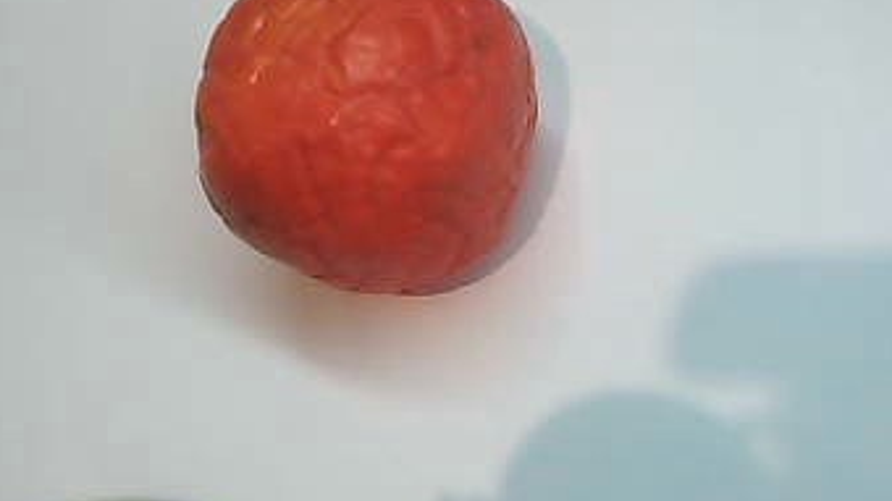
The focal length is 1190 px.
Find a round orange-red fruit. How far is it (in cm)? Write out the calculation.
Pixel: (365, 114)
Opposite edges: (195, 107), (538, 121)
Apparent size = sqrt((538 - 195)^2 + (121 - 107)^2) = 343 px
Physical size ≈ 7.0 cm
Depth = focal length * physical size / apparent size = 1190 * 7.0 / 343 = 24.3 cm
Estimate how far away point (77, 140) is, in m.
0.335
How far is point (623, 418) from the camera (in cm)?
25.5
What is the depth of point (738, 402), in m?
0.247
